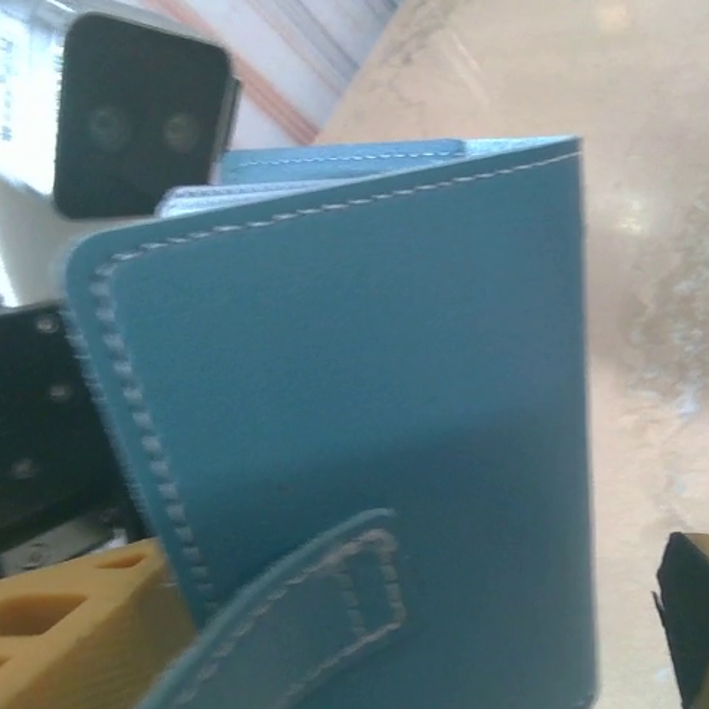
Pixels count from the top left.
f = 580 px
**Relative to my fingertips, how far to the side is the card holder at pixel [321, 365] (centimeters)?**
1.4 centimeters to the left

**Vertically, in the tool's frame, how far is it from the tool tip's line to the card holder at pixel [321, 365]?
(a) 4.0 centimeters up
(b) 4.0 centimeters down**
a

